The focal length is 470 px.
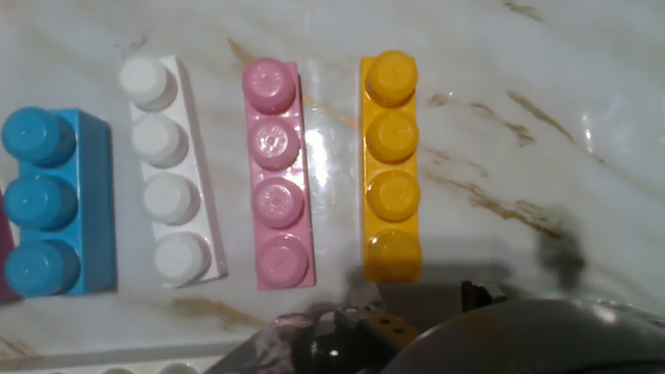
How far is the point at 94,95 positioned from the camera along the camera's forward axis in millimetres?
281

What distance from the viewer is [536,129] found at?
0.942 feet

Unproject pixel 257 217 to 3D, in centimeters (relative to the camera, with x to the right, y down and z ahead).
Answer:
(-4.3, 1.4, 24.7)

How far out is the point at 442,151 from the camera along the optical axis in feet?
0.935

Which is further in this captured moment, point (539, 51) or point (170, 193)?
point (539, 51)

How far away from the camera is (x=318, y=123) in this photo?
284 millimetres

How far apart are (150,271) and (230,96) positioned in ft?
0.374

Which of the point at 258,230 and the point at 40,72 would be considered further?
the point at 40,72

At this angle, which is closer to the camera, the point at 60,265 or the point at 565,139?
the point at 60,265

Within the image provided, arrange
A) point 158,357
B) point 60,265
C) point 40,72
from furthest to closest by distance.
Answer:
point 40,72
point 158,357
point 60,265

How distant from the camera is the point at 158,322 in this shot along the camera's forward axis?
276mm

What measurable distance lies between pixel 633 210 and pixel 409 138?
0.496ft

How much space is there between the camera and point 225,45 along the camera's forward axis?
0.285m

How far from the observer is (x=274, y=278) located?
0.792 ft

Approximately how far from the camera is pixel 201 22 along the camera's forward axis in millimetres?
286

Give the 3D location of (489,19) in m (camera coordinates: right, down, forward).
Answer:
(0.093, -0.105, 0.290)

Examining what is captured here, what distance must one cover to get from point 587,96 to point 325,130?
0.162 meters

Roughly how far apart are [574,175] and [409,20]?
0.450 ft

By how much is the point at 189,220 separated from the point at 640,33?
294 mm

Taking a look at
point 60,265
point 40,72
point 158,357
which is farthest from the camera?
point 40,72

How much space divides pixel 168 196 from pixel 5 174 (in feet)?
0.380

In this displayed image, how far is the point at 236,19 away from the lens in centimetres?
28.6

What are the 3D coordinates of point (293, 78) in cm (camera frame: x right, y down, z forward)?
(-2.6, -6.2, 26.2)
